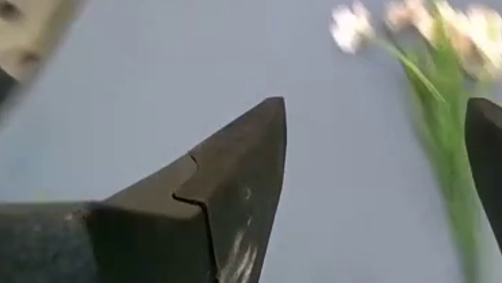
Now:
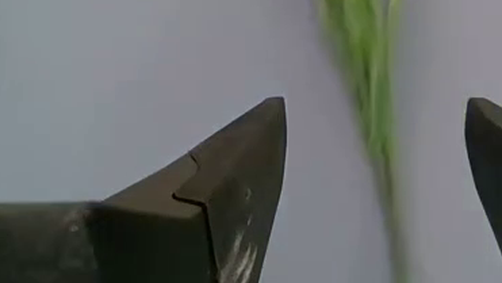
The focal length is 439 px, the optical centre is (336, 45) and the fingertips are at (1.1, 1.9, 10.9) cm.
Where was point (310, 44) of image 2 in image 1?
[404, 136]
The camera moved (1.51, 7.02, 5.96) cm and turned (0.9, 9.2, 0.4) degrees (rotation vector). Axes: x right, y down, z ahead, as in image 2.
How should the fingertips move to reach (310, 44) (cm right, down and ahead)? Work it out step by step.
Match in image 1: (404, 136)
Lens distortion: small
Corrected for the turn = (404, 136) rotated by (-0.9, -9.2, -0.4) degrees = (334, 142)
Disparity in y = 142 - 44 = 98 px
Pixels from centre = 142 - 45 = 97 px
Depth = (focal length * move down - pixels from centre * move ahead) / disparity = (439 * 7.02 - 97 * 5.96) / 98 = (3081.78 - 578.12) / 98 = 2503.66 / 98 = 25.5 cm
Right of the camera = (x - centre x) * depth / focal length = (310 - 336) * 25.5 / 439 = -1.5 cm
Down from the camera = (y - centre y) * depth / focal length = (44 - 45) * 25.5 / 439 = -0.1 cm
Offset = (right, down, depth) - fingertips = (-1.5, -0.1, 25.5) - (1.1, 1.9, 10.9) = (-2.6, -2.0, 14.6) cm
Would the fingertips close on that exact spot? no
